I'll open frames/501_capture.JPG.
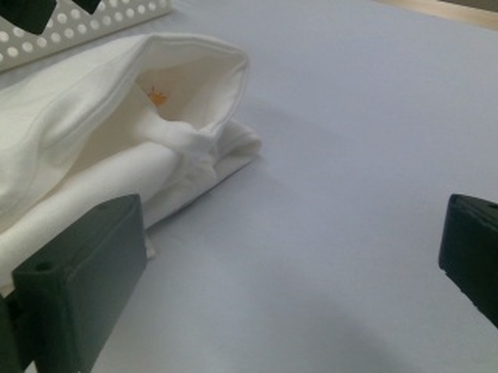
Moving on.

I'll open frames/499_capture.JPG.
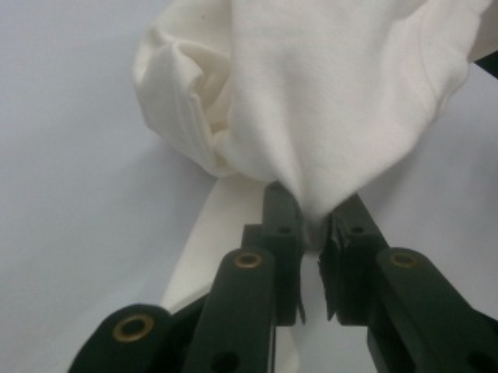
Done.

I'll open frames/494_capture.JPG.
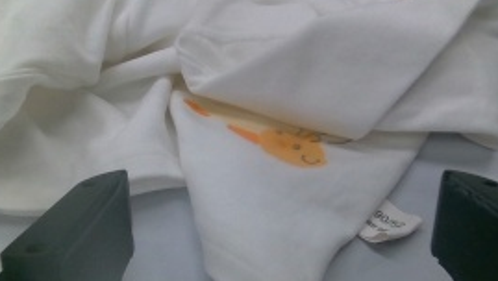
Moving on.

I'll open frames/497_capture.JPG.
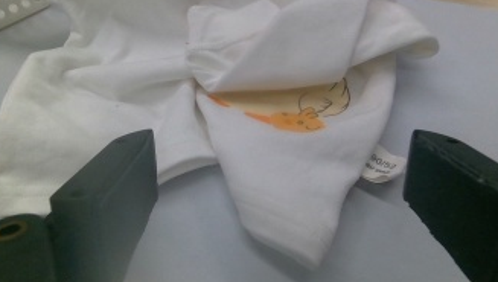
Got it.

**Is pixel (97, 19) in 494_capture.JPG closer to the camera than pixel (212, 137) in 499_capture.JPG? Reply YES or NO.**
NO

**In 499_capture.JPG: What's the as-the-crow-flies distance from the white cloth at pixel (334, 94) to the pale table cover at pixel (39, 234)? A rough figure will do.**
approx. 162 millimeters

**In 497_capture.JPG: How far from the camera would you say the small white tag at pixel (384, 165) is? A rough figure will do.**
approx. 171 millimeters

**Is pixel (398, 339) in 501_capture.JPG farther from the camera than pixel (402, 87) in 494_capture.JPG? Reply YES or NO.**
NO

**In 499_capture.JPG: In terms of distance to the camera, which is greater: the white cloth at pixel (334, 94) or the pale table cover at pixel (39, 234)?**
the pale table cover

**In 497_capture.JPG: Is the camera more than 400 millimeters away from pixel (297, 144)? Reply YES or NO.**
NO

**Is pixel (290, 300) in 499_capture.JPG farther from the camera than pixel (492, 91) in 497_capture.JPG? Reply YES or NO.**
NO

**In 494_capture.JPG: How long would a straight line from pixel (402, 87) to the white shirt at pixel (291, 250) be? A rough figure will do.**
approx. 91 millimeters

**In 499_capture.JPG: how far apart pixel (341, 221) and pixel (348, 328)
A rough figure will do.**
approx. 128 millimeters

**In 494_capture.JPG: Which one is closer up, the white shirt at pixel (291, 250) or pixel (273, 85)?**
the white shirt at pixel (291, 250)

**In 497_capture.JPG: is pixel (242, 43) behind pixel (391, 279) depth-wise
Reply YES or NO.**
YES

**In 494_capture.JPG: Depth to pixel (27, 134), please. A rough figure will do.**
approx. 207 millimeters

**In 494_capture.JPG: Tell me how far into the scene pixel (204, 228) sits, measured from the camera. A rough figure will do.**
approx. 156 millimeters

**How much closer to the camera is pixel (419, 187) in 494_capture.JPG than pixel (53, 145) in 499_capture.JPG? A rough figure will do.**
37 millimeters

